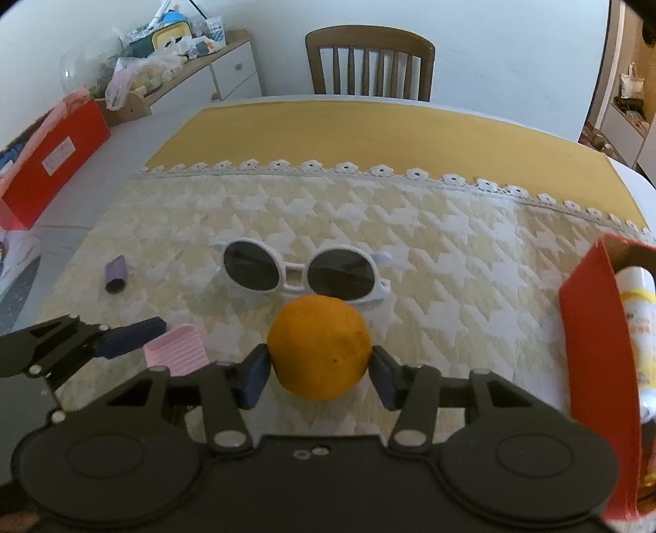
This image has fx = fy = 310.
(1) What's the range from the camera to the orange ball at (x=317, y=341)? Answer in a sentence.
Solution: The orange ball at (x=317, y=341) is at a depth of 12.0 cm.
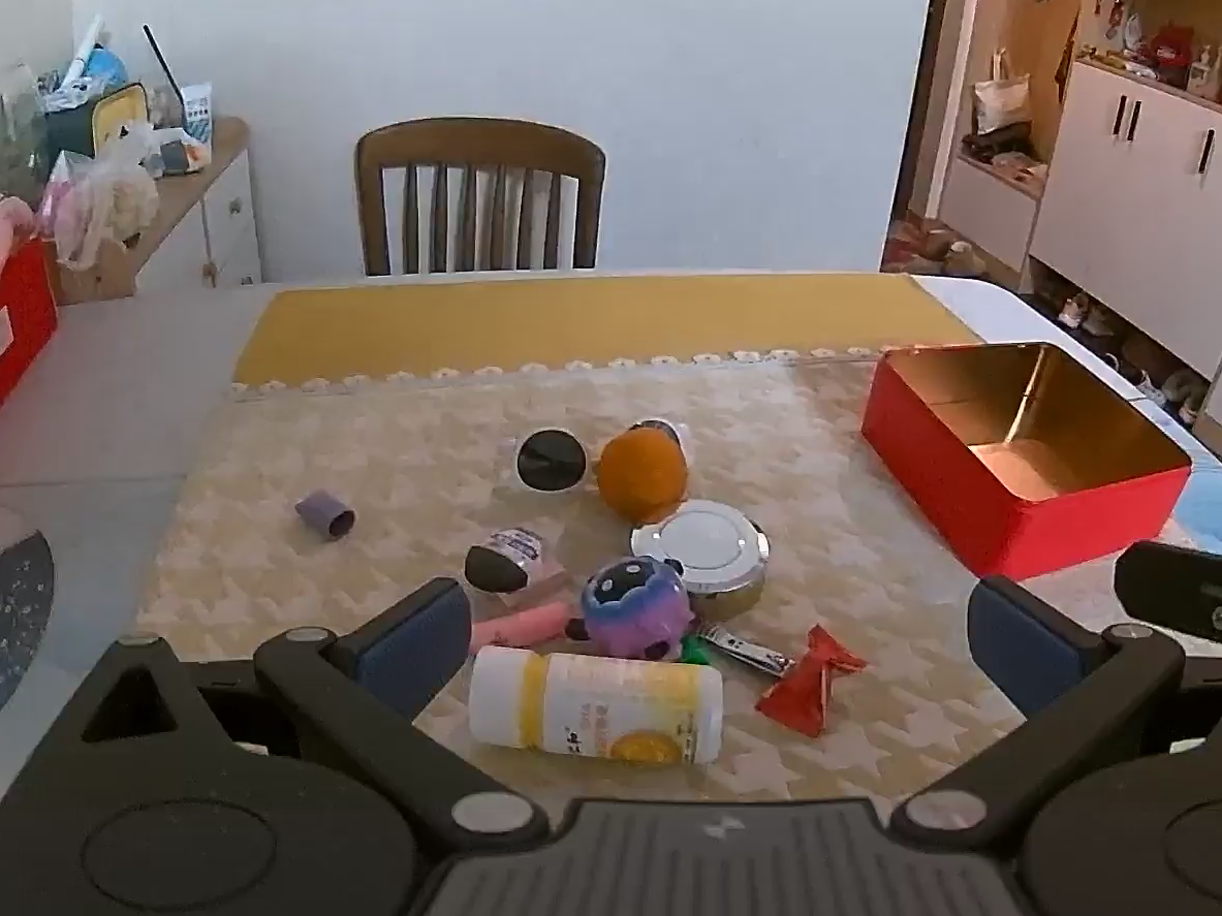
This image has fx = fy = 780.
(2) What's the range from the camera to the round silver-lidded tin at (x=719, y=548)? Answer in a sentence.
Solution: The round silver-lidded tin at (x=719, y=548) is at a depth of 41.3 cm.
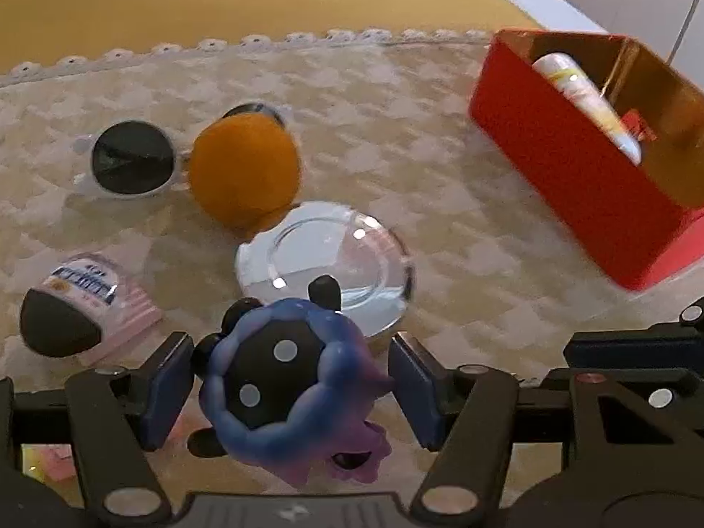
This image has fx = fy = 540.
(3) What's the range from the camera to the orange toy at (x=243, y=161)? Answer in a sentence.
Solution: The orange toy at (x=243, y=161) is at a depth of 23.5 cm.
